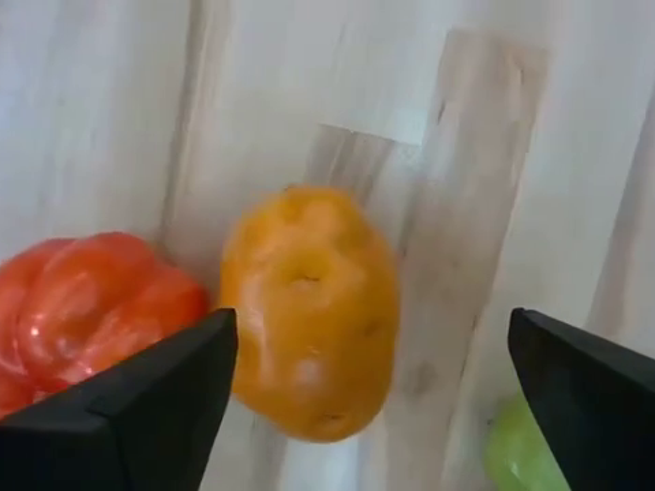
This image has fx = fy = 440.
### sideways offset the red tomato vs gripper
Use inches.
3.5 inches to the left

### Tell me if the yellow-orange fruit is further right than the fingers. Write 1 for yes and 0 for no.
0

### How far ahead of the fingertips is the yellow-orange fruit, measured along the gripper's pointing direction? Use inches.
1.0 inches

